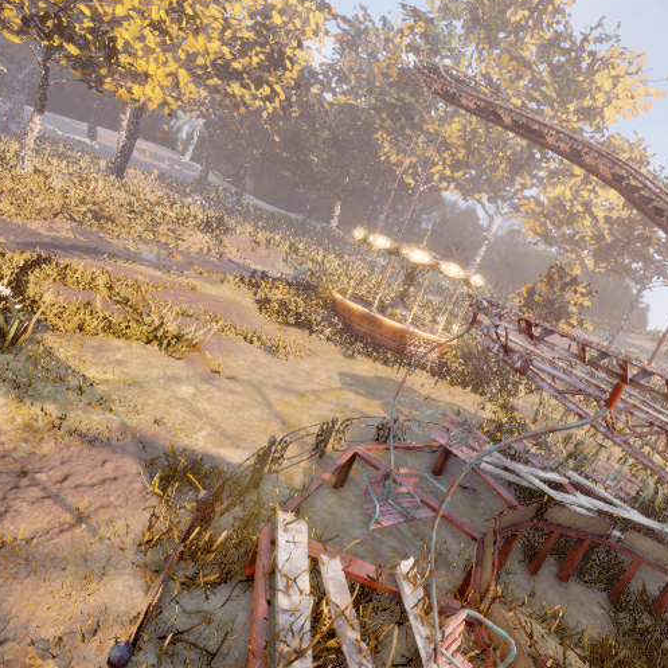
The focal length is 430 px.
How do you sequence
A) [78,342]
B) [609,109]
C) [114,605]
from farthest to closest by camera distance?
[609,109], [78,342], [114,605]

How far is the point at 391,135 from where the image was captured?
195 ft

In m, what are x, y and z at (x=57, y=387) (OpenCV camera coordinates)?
(-4.79, 0.95, 7.65)

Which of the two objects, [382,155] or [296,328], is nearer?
[296,328]

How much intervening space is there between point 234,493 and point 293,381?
20.4ft

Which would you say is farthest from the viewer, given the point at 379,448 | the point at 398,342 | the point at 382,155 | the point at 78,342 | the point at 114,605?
the point at 382,155

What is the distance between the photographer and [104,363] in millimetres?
9204

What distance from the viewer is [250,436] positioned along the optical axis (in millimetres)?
8746

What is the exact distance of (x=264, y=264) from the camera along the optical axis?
38205 mm

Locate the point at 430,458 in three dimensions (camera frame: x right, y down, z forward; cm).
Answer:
(249, 321, 1082)

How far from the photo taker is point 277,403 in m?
10.8

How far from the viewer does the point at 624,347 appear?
153 feet

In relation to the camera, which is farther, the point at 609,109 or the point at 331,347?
the point at 609,109

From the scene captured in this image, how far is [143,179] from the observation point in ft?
225

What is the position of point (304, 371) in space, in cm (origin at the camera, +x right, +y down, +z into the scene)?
(-91, 121, 1359)

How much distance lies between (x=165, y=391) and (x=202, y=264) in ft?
68.5

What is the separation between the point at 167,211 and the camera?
118ft

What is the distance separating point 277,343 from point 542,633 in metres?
11.3

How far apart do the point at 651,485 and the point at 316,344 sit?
12.3 metres

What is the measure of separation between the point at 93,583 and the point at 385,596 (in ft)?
11.4

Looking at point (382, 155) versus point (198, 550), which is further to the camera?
point (382, 155)

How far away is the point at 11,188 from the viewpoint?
22499 millimetres

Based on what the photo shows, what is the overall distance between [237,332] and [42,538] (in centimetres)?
1049
